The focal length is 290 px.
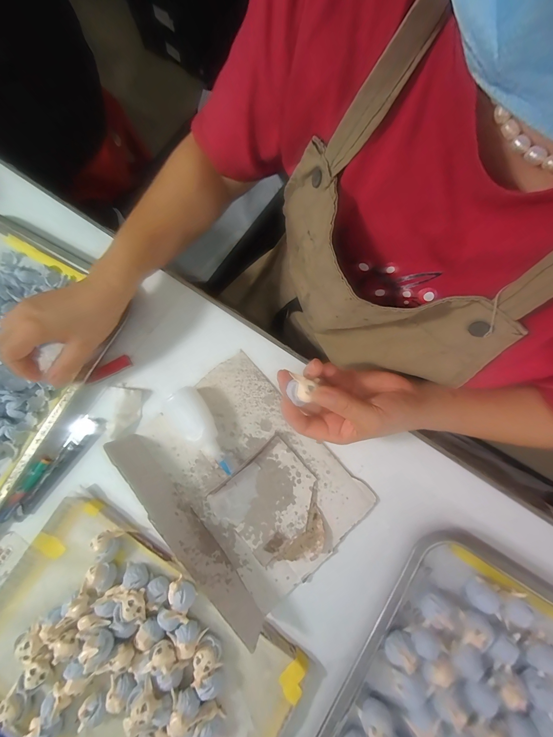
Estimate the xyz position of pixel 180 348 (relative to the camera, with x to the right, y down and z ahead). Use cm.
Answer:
(-11.9, -2.5, 36.6)

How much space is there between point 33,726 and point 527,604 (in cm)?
48.3

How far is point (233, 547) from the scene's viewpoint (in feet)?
1.032

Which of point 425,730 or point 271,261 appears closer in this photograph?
point 425,730

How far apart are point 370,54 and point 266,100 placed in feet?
0.289

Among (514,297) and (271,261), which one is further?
(271,261)

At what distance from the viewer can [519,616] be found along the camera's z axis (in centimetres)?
28.2

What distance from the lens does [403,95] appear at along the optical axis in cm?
17.3

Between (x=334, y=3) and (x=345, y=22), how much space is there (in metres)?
0.011

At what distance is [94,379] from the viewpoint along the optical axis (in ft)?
1.143

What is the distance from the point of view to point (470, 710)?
0.265 meters

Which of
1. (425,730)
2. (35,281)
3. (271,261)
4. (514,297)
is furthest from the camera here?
(271,261)

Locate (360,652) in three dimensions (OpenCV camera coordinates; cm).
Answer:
(8.1, 27.5, 28.4)

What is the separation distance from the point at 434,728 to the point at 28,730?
0.378 meters

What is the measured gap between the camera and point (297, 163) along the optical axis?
0.255 m

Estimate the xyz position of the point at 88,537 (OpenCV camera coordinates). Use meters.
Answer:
(-0.200, 0.180, 0.313)

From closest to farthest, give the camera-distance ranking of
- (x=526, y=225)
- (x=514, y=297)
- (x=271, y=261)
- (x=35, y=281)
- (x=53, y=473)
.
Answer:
(x=526, y=225)
(x=514, y=297)
(x=53, y=473)
(x=35, y=281)
(x=271, y=261)

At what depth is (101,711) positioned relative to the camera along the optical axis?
279 mm

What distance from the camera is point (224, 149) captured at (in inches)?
10.82

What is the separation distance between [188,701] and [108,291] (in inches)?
15.50

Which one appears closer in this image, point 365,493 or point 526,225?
point 526,225

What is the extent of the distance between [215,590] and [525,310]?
33.7 cm

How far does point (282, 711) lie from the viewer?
0.282 meters
